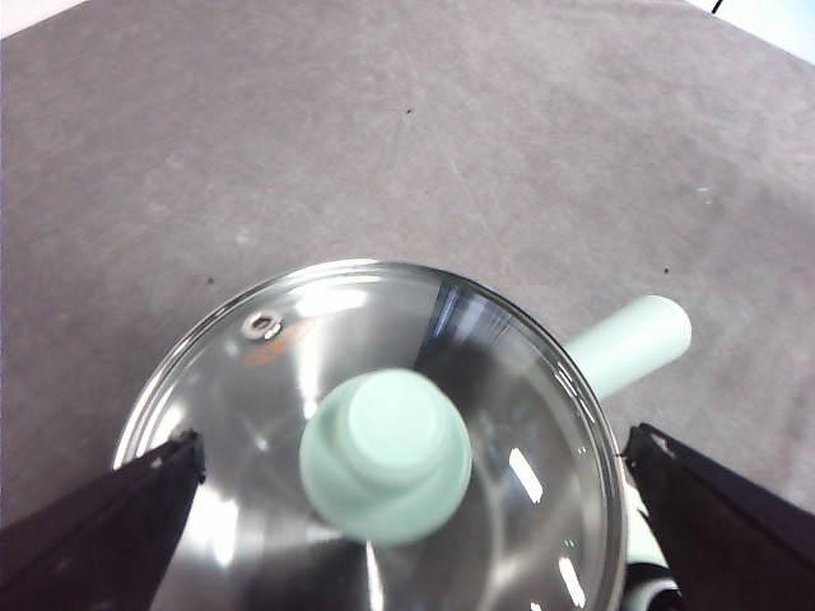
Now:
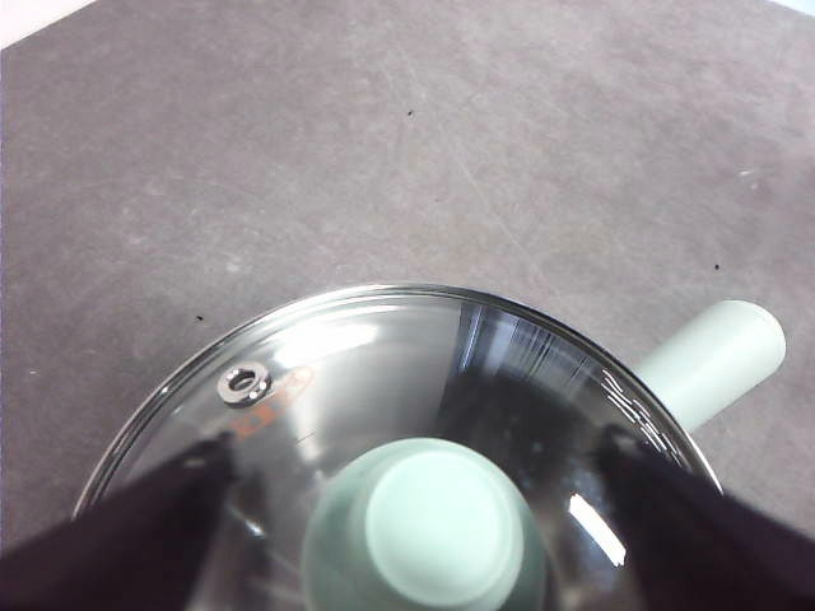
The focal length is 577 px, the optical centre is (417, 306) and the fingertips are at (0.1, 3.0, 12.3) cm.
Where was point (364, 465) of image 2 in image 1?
[349, 383]
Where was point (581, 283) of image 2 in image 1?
[546, 275]
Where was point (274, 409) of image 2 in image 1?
[283, 346]
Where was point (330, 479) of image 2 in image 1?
[322, 401]
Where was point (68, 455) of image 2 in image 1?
[90, 389]
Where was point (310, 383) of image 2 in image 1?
[311, 331]
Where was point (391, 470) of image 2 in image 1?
[370, 382]
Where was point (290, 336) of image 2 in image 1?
[300, 293]
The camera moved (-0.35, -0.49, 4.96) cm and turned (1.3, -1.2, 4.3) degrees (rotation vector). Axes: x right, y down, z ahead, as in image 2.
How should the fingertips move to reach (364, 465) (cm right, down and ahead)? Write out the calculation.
Match in image 1: (349, 383)
Lens distortion: small
Without the rotation = (349, 383) rotated by (-1.3, 1.2, -4.3) degrees = (367, 401)
Disparity in y = 401 - 465 = -64 px
Pixels from centre = 401 - 306 = 95 px
Depth = (focal length * move down - pixels from centre * move ahead) / disparity = (577 * (-0.49) - 95 * 4.96) / (-64) = (-282.73 - 471.2) / (-64) = -753.93 / (-64) = 11.8 cm
Right of the camera = (x - centre x) * depth / focal length = (364 - 417) * 11.8 / 577 = -1.1 cm
Down from the camera = (y - centre y) * depth / focal length = (465 - 306) * 11.8 / 577 = 3.3 cm
Offset = (right, down, depth) - fingertips = (-1.1, 3.3, 11.8) - (0.1, 3.0, 12.3) = (-1.2, 0.3, -0.5) cm
Between the fingers? yes
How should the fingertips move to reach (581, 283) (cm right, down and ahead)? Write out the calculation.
Match in image 1: (546, 275)
Lens distortion: small
Without the rotation = (546, 275) rotated by (-1.3, 1.2, -4.3) degrees = (556, 278)
Disparity in x = 556 - 581 = -25 px
Pixels from centre = 556 - 417 = 139 px
Depth = (focal length * move right - pixels from centre * move ahead) / disparity = (577 * (-0.35) - 139 * 4.96) / (-25) = (-201.95 - 689.44) / (-25) = -891.39 / (-25) = 35.7 cm
Right of the camera = (x - centre x) * depth / focal length = (581 - 417) * 35.7 / 577 = 10.1 cm
Down from the camera = (y - centre y) * depth / focal length = (283 - 306) * 35.7 / 577 = -1.4 cm
Offset = (right, down, depth) - fingertips = (10.1, -1.4, 35.7) - (0.1, 3.0, 12.3) = (10.0, -4.4, 23.4) cm
Between the fingers? no
